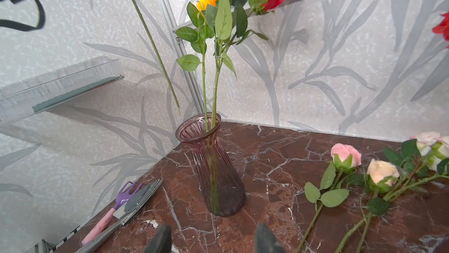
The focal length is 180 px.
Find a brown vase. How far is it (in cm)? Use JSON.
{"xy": [215, 161], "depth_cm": 38.2}
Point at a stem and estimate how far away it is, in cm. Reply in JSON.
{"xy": [358, 224], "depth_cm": 32.0}
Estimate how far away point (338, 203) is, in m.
0.358
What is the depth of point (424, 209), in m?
0.321
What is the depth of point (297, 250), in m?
0.326
